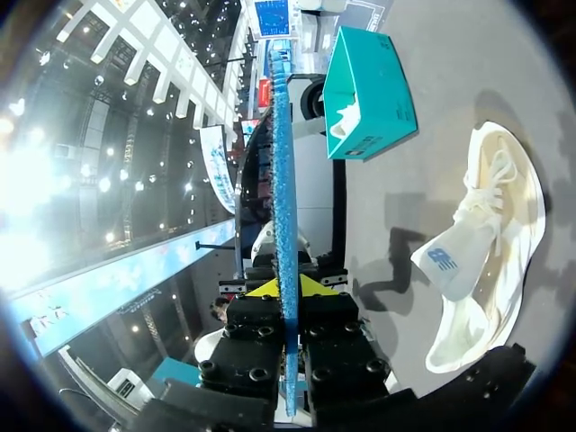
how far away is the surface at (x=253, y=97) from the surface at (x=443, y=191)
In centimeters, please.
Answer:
Estimated: 799.3 cm.
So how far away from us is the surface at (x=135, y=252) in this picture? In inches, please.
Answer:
Approximately 154.8 in.
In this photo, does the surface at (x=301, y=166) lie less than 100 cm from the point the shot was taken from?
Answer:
No
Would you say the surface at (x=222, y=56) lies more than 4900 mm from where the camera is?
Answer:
Yes
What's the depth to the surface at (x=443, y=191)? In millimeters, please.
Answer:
262 mm.
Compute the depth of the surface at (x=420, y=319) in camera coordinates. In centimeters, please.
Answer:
28.3 cm, roughly.
